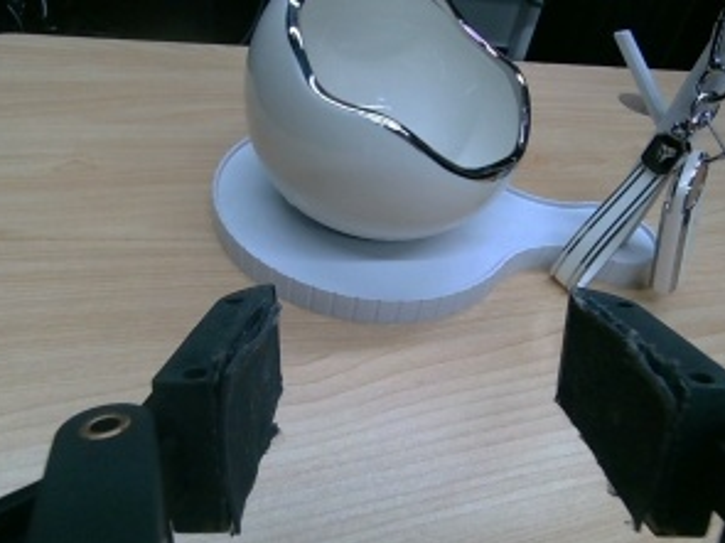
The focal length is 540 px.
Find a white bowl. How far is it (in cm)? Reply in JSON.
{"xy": [399, 87], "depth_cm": 29.6}
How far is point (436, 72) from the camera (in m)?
0.29
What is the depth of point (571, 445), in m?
0.22
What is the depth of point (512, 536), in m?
0.19
